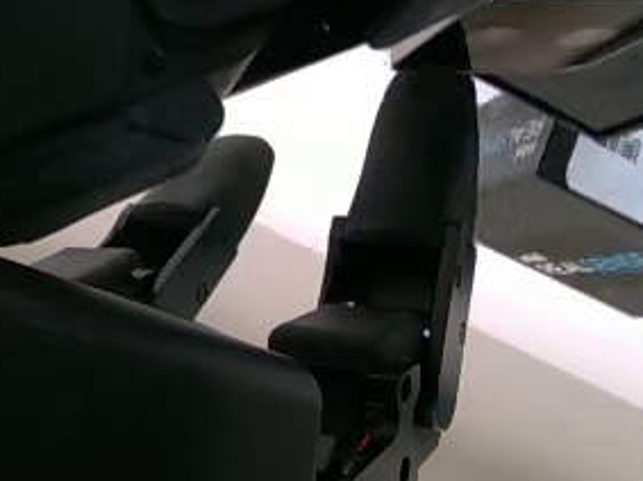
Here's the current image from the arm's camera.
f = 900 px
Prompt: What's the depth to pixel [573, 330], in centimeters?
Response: Estimated at 59.3 centimeters.

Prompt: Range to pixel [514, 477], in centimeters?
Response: Close to 80.7 centimeters.

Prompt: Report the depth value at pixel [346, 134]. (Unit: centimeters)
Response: 40.6 centimeters, roughly.

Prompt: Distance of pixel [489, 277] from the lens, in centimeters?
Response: It's roughly 55.6 centimeters from the lens.

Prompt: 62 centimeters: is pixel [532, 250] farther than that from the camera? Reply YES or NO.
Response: NO

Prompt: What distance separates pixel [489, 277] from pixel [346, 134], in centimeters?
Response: It comes to 18.9 centimeters.

